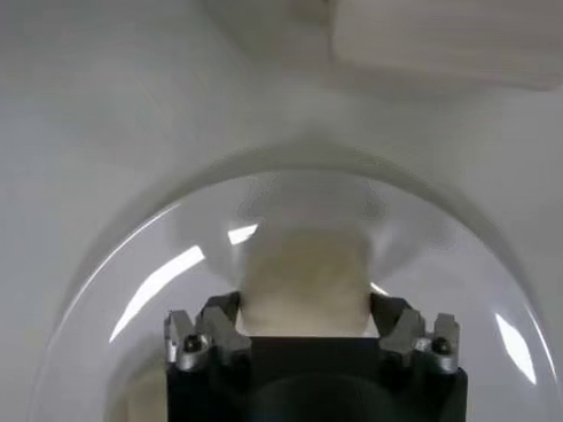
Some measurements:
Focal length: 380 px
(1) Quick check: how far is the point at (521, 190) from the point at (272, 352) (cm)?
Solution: 20.2 centimeters
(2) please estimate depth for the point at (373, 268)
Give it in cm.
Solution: 24.0 centimeters
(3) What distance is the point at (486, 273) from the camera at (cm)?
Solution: 22.9 centimeters
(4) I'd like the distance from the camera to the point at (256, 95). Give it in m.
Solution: 0.254 meters
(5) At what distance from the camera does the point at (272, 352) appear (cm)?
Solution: 15.6 centimeters
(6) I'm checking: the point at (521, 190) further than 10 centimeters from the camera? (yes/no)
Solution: Yes
